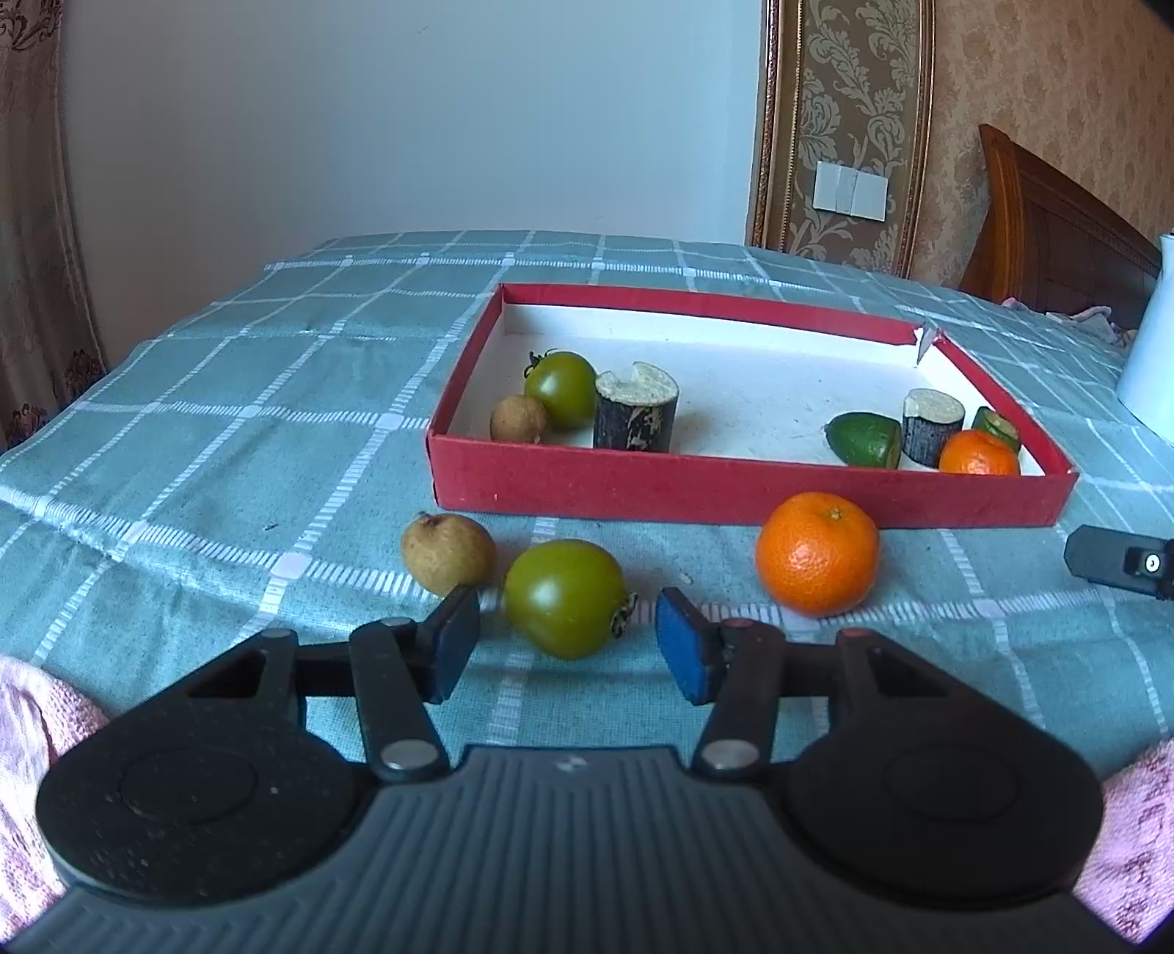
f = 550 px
Query: Estimate depth: the green tomato at (x=569, y=601).
A) 14 cm
B) 67 cm
C) 24 cm
D) 40 cm
Result: A) 14 cm
Query: will need to grip the green tomato at (x=569, y=601), how wide is it
A) 1 cm
B) 3 cm
C) 2 cm
Result: B) 3 cm
